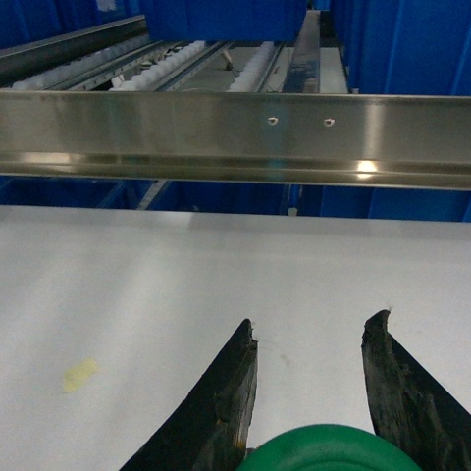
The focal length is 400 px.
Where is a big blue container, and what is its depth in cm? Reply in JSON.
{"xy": [175, 20], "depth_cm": 82.8}
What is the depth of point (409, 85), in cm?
38.7
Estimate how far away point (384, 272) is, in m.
0.450
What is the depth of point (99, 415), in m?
0.339
